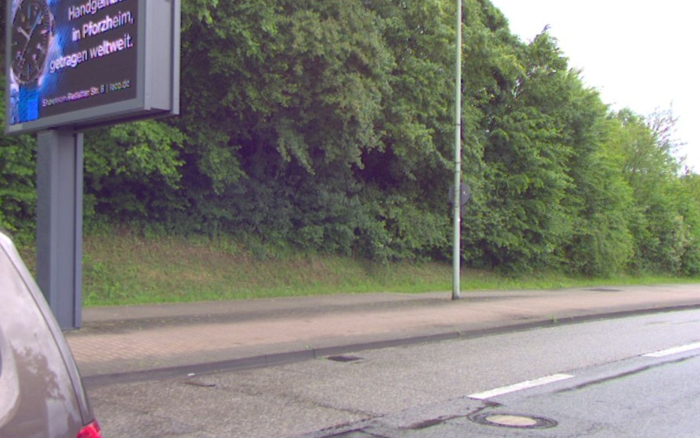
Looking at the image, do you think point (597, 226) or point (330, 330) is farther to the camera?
point (597, 226)

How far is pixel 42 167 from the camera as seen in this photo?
10719mm

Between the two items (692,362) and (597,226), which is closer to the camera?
(692,362)

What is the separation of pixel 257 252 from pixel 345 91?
5.32 meters

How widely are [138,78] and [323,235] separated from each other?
601 inches

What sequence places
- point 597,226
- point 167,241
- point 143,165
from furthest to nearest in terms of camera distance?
point 597,226, point 167,241, point 143,165

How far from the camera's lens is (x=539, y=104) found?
32.4 meters

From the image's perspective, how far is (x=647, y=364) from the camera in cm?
1105

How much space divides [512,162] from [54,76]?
22.6 metres

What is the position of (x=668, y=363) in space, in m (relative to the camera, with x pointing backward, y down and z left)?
(-11.54, 1.96, -4.38)

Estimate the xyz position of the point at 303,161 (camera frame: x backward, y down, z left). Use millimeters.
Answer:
(-19276, -1416, 1236)

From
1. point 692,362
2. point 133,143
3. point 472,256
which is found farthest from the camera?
point 472,256

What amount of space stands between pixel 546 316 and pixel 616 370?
257 inches

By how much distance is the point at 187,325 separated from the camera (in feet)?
38.9

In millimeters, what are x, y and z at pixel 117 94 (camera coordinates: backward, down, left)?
(-9515, -1598, 3049)

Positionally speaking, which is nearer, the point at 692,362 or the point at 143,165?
the point at 692,362

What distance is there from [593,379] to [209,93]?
40.9 ft

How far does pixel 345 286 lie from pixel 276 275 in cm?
195

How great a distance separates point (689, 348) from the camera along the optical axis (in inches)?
521

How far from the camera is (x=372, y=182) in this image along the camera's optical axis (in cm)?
2664

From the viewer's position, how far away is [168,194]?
19043 millimetres

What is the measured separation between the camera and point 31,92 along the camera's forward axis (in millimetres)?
10963

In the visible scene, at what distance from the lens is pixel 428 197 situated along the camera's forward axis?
92.4 ft
